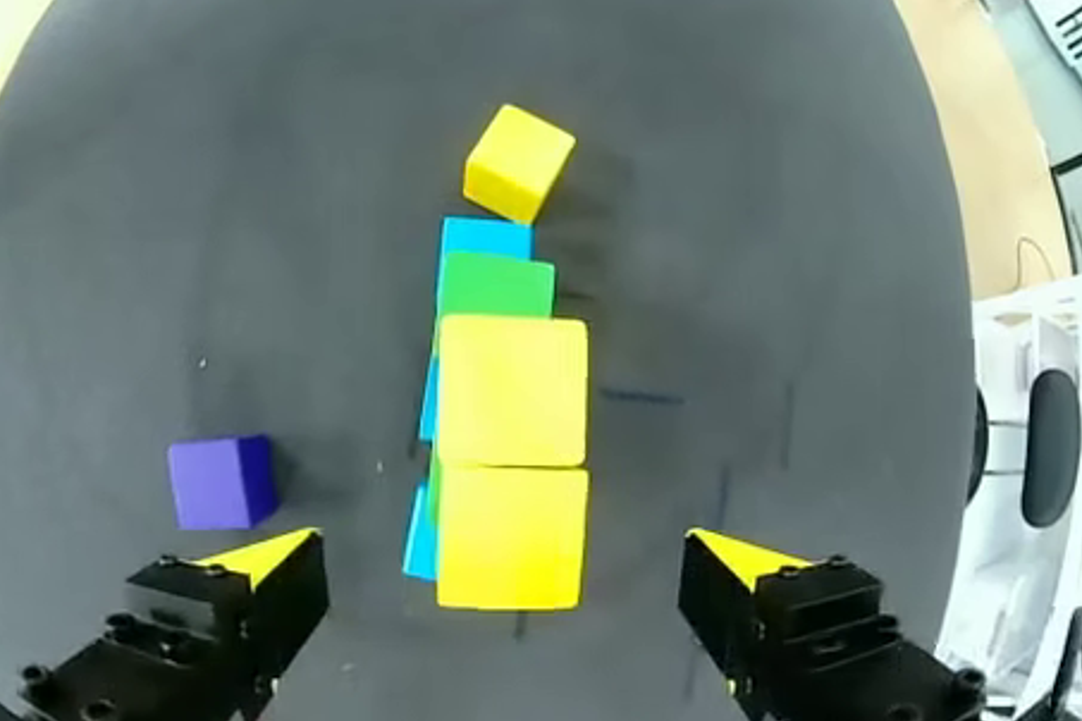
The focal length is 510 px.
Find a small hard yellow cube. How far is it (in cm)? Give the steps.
Location: (509, 371)
Edges: (438, 388), (586, 394)
Apparent size = √((586 - 438)² + (394 - 388)²) = 148 px
True size ≈ 3.0 cm
Distance = focal length × true size / apparent size = 510 × 3.0 / 148 = 10.3 cm
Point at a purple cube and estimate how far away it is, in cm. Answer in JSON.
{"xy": [223, 473], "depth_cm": 14.2}
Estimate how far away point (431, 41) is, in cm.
20.0
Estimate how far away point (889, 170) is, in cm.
23.8
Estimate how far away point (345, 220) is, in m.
0.19
